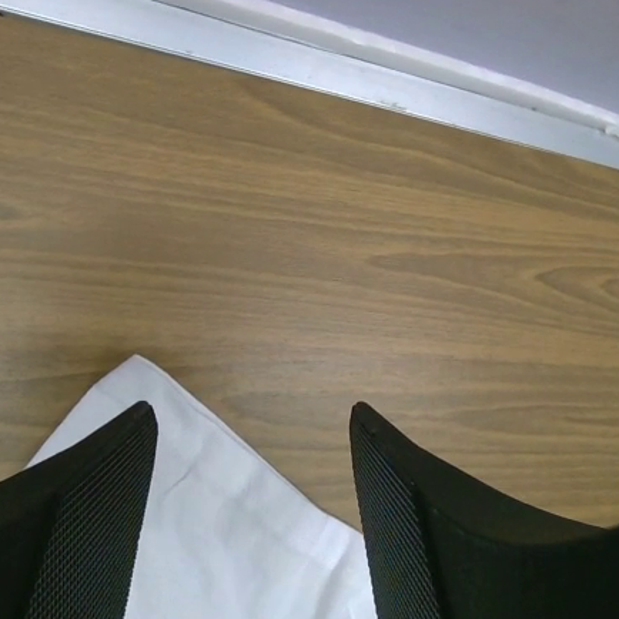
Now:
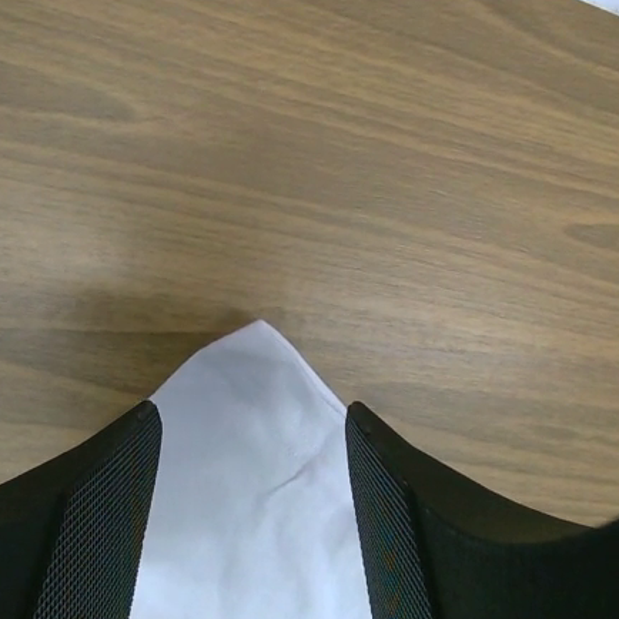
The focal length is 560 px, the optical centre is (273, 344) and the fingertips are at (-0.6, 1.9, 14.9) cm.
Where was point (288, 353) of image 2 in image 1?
[164, 378]
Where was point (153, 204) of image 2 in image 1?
[44, 278]
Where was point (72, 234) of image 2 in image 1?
out of view
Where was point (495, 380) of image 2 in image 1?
[334, 381]
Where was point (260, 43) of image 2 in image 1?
[112, 153]
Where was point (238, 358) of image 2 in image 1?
[125, 387]
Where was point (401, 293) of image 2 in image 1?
[248, 322]
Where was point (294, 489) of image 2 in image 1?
[185, 487]
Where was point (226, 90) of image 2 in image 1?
[90, 189]
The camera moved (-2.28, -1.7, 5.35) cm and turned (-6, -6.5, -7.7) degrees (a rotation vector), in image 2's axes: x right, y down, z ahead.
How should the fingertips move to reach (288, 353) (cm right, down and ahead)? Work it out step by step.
Same point in image 1: (164, 378)
Lens distortion: small
Without the rotation = (164, 378) rotated by (6, 6.5, 7.7) degrees = (229, 309)
Disparity in x = 229 − 288 = -59 px
Pixels from centre = 229 − 273 = -44 px
Depth = (focal length × move right − pixels from centre × move ahead) ÷ disparity = (560 × (-2.28) − (-44) × 5.35) ÷ (-59) = (-1276.8 − (-235.4)) ÷ (-59) = -1041.4 ÷ (-59) = 17.7 cm
Right of the camera = (x − centre x) × depth ÷ focal length = (288 − 273) × 17.7 ÷ 560 = 0.5 cm
Down from the camera = (y − centre y) × depth ÷ focal length = (353 − 344) × 17.7 ÷ 560 = 0.3 cm
From the fingertips = (right, down, depth) − fingertips = (0.5, 0.3, 17.7) − (-0.6, 1.9, 14.9) = (1.1, -1.6, 2.8) cm
Between the fingers? no
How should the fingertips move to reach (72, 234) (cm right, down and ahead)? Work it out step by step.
Same point in image 1: out of view, so can't triangulate
Estimated depth ≈ 16.1 cm
Right of the camera = (x − centre x) × depth ÷ focal length = (72 − 273) × 16.1 ÷ 560 = -5.8 cm
Down from the camera = (y − centre y) × depth ÷ focal length = (234 − 344) × 16.1 ÷ 560 = -3.2 cm
From the fingertips = (right, down, depth) − fingertips = (-5.8, -3.2, 16.1) − (-0.6, 1.9, 14.9) = (-5.2, -5.1, 1.2) cm
Between the fingers? no
